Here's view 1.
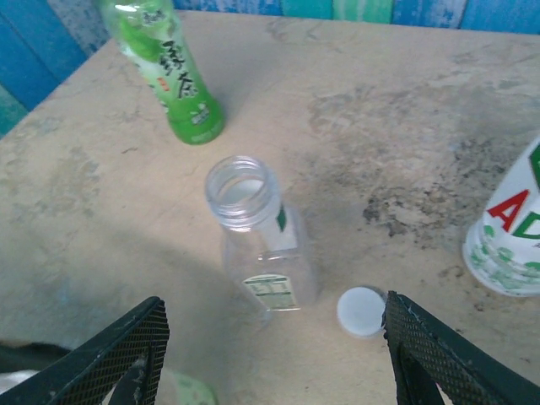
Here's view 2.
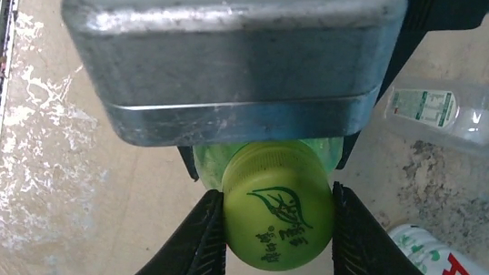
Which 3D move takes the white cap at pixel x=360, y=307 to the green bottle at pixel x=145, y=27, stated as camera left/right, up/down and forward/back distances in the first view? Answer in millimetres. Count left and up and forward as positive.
[+188, +246, +26]
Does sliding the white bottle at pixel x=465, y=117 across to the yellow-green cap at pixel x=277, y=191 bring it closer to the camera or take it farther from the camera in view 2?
closer
